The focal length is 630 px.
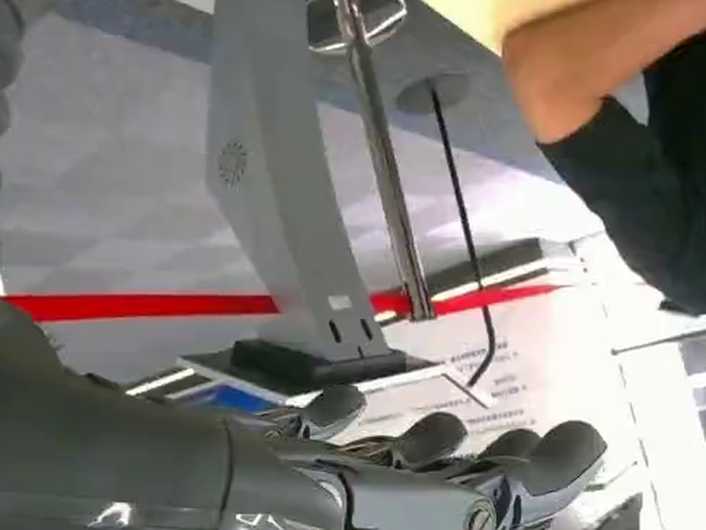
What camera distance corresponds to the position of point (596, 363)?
5000 millimetres

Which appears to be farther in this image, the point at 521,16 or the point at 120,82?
the point at 120,82

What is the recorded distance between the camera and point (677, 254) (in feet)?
2.245

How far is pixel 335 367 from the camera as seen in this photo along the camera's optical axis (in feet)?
3.972

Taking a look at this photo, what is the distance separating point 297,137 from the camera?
4.484 ft

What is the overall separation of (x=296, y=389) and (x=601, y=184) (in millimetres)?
647

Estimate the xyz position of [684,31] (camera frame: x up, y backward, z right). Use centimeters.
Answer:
(22.1, -57.4, 31.4)

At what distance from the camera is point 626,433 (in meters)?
4.926

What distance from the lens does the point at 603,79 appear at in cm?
59.9

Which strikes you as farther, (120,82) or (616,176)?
(120,82)

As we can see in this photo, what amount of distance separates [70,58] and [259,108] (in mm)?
750

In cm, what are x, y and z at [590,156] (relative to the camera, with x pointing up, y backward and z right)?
(11.2, -63.4, 24.6)

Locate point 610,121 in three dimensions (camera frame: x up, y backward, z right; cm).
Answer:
(14.6, -62.2, 26.2)

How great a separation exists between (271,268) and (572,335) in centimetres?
424.9

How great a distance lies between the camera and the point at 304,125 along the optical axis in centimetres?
139.5

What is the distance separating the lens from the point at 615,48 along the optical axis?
58.4 centimetres

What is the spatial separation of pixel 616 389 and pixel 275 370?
4.514 metres

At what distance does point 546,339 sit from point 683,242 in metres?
4.582

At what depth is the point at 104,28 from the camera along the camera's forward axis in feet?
5.491

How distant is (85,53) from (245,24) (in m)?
0.642
